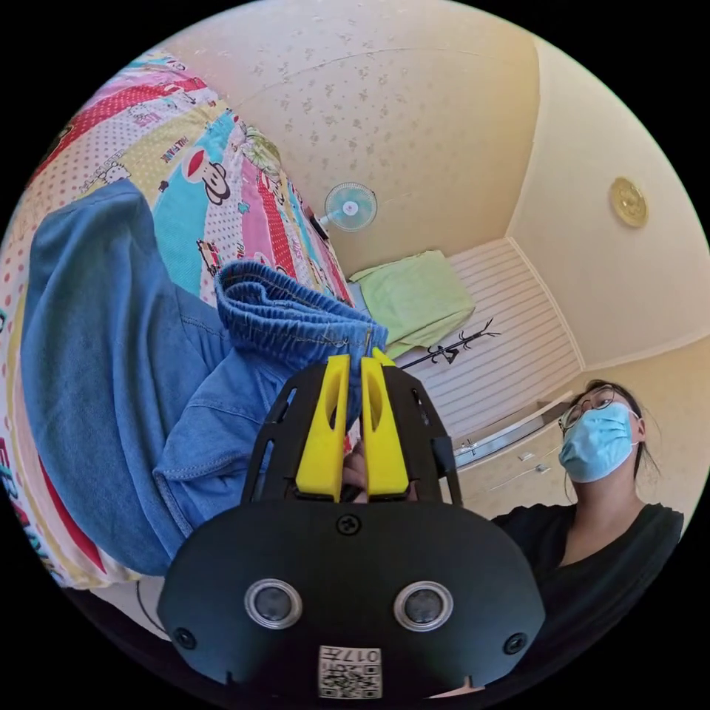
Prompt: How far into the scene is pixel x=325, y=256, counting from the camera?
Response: Approximately 106.4 cm.

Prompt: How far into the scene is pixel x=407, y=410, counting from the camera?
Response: Approximately 8.6 cm.

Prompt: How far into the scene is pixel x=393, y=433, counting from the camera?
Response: Approximately 7.7 cm.

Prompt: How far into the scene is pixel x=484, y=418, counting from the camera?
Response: Approximately 191.6 cm.

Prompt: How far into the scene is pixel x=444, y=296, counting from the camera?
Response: Approximately 192.0 cm.

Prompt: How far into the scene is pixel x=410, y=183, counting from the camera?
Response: Approximately 122.2 cm.

